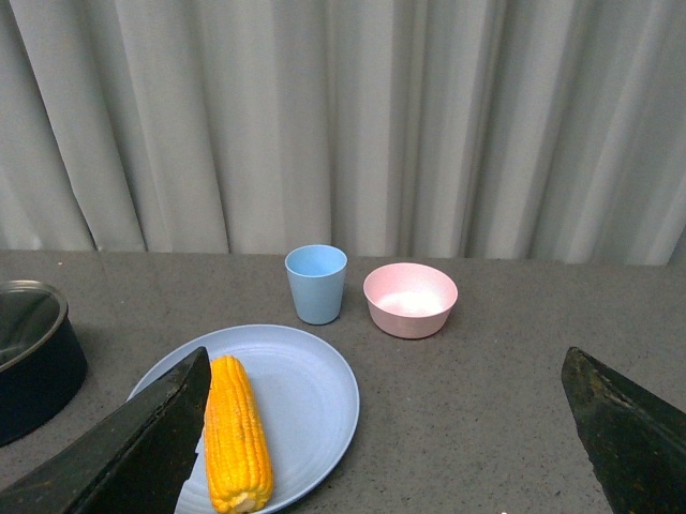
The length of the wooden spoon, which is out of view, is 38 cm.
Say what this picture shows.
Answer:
A gripper's view of a tabletop with corn on a plate, a blue cup, a pink bowl and a dark pot in front of a grey curtain.
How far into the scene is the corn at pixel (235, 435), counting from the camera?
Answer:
Somewhere near 13.9 inches.
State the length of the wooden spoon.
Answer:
38 cm
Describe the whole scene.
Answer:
Several kitchen items sit on a grey-brown speckled surface in front of a pale grey curtain. A plate holding a yellow ear of corn is near the front, with a blue cup and a pink bowl behind it and a dark pot at the left edge. Two dark gripper fingers reach in from the lower left and right.
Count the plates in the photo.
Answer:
One plate
